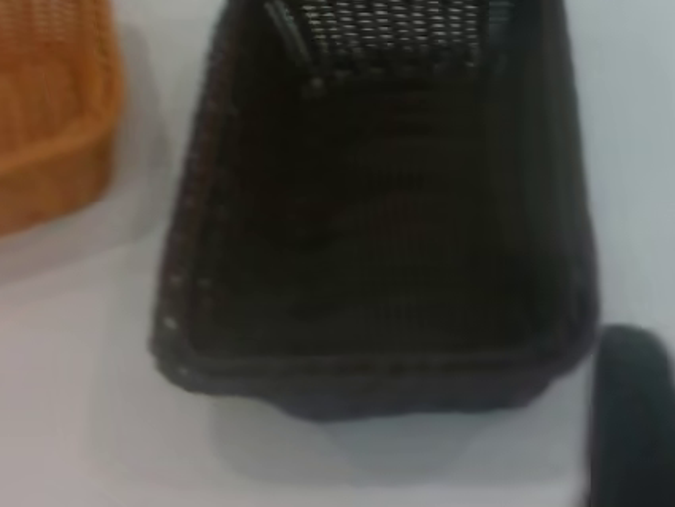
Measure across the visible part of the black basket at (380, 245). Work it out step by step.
True span ≈ 18.9 cm
Edges: (185, 176), (582, 176)
Apparent span = 582 - 185 = 397 px
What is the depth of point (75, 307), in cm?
51.5
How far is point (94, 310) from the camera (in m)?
0.51
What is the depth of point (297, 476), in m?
0.45
